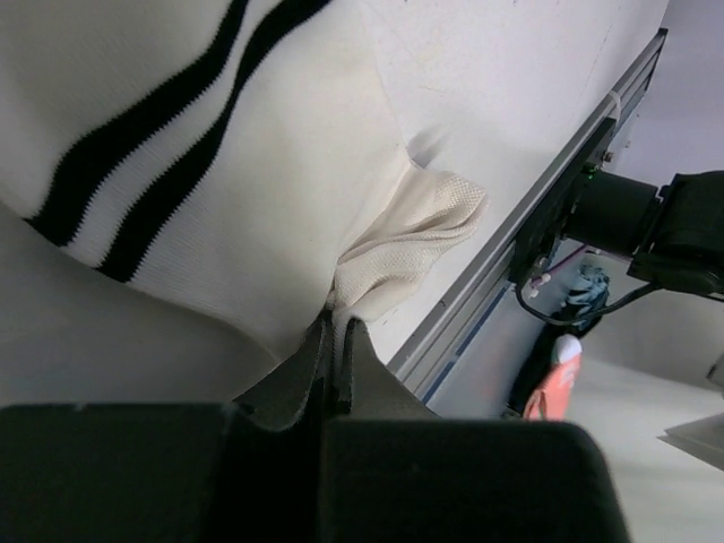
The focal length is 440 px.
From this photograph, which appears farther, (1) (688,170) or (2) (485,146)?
(1) (688,170)

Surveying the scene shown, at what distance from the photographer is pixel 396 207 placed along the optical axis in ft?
0.477

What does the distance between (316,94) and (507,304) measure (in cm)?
32.4

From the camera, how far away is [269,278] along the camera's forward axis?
0.113 metres

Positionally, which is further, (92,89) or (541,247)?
(541,247)

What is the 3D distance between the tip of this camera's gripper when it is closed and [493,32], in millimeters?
127

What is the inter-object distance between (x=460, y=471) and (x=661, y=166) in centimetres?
72.4

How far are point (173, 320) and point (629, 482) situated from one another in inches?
45.09

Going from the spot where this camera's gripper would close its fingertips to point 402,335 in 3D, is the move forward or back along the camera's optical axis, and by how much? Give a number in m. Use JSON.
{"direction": "forward", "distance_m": 0.075}

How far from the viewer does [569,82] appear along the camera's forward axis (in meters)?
0.283

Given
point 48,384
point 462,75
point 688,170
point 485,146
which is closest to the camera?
point 48,384

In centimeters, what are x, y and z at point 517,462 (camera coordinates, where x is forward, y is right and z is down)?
(3.1, 1.1, 1.3)

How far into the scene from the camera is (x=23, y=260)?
2.82 inches

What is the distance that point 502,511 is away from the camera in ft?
0.095

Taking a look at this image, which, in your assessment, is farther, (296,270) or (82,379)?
(296,270)

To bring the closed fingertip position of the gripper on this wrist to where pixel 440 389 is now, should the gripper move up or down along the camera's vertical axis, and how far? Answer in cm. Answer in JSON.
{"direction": "down", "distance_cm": 6.4}

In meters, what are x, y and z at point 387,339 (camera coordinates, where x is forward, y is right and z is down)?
(0.210, 0.013, 0.031)

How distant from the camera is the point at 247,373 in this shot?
133 millimetres

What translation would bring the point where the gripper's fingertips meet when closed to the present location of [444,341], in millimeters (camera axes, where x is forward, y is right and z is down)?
(134, 59, 25)

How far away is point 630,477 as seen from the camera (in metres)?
0.952

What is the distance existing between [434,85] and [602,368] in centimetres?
104.8

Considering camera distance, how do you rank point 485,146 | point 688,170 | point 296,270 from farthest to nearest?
point 688,170 → point 485,146 → point 296,270

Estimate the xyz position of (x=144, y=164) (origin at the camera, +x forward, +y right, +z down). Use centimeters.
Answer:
(7.0, -3.4, -1.8)

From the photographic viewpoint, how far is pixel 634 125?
0.590 meters

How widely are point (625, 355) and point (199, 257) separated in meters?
1.088

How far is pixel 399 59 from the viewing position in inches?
5.11

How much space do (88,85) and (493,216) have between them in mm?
237
